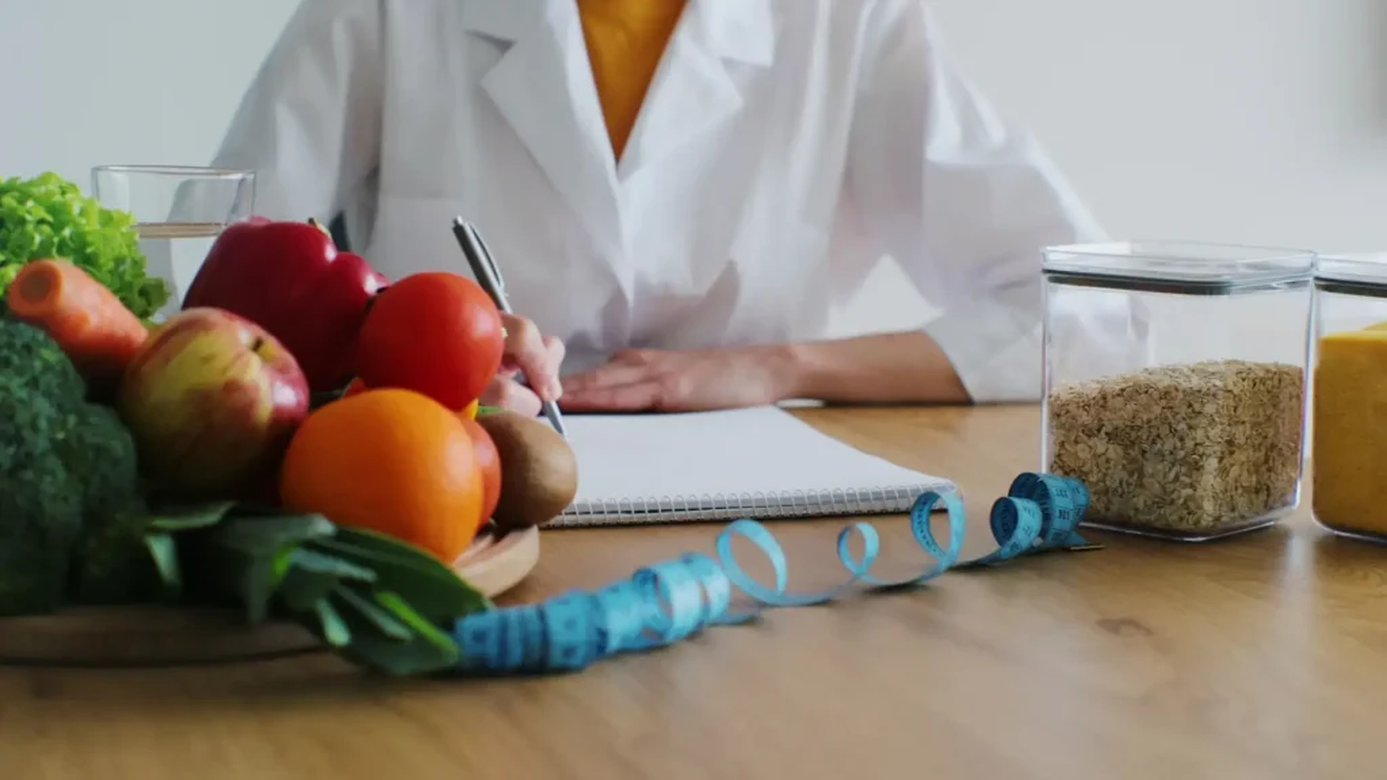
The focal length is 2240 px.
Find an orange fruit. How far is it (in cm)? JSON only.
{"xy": [389, 469], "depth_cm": 82.7}
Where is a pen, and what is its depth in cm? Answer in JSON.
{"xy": [495, 289], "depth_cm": 111.2}
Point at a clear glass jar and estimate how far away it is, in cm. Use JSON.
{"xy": [1177, 383], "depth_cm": 99.3}
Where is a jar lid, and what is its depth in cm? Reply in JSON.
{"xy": [1179, 267], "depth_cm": 101.6}
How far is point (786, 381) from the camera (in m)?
1.471
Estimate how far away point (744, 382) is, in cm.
143.6
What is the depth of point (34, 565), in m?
0.808
